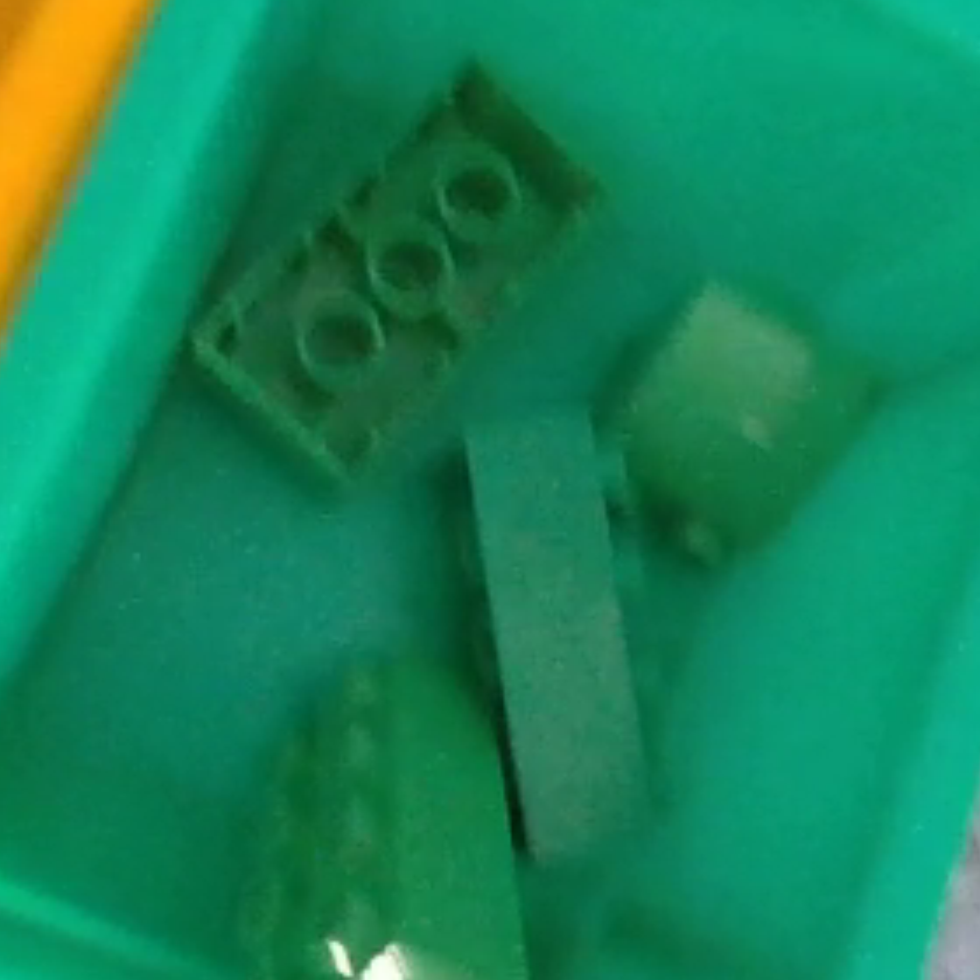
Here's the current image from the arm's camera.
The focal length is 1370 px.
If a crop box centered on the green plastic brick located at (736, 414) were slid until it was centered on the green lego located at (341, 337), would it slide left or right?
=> left
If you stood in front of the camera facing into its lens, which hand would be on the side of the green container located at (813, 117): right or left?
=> left
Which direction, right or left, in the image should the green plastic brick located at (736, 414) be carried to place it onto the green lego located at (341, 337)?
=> left
